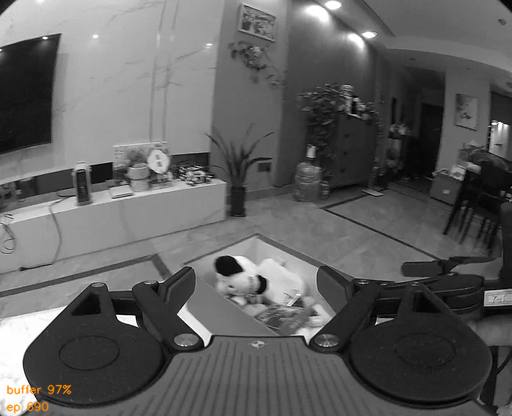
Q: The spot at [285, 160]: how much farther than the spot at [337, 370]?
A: roughly 2.38 meters
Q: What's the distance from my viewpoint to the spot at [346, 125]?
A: roughly 2.39 meters
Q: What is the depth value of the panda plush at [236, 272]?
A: roughly 0.39 meters
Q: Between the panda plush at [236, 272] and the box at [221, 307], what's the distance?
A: roughly 0.07 meters
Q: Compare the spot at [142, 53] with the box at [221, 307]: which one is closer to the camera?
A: the box at [221, 307]
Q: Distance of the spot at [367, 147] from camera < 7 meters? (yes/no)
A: yes
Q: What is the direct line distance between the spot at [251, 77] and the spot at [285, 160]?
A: roughly 0.93 meters
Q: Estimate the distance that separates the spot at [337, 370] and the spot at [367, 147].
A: roughly 3.30 meters
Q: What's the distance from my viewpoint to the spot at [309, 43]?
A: roughly 2.05 meters
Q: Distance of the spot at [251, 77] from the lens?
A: roughly 1.83 meters
